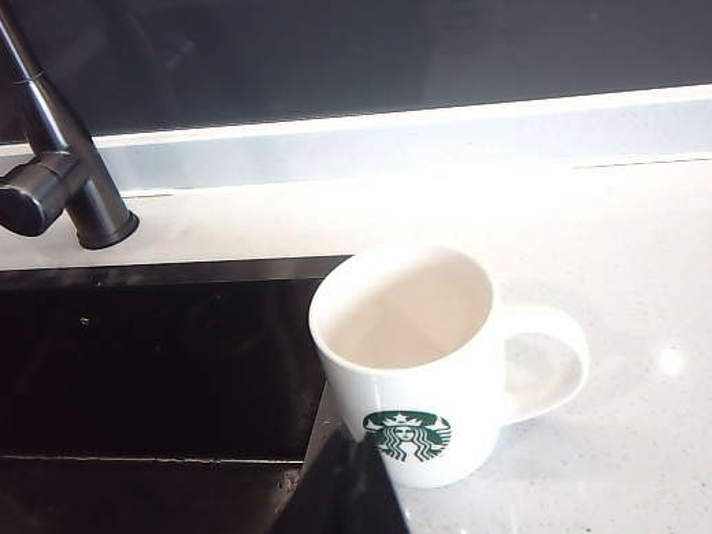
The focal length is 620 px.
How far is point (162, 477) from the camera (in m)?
0.33
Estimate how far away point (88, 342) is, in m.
0.43
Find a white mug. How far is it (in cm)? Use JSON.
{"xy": [411, 327], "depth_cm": 32.7}
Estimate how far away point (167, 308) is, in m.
0.45
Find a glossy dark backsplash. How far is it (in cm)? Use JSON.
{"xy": [177, 10], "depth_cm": 48.1}
